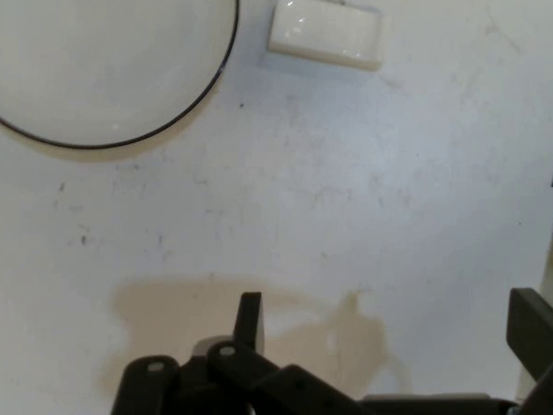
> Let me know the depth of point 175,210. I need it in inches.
14.2 inches
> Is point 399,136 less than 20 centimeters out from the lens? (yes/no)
no
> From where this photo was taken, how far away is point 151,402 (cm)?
10.8 centimeters
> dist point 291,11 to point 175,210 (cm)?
14.6 centimeters
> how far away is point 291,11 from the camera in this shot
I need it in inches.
13.7 inches
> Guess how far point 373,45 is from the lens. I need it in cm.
35.2 centimeters
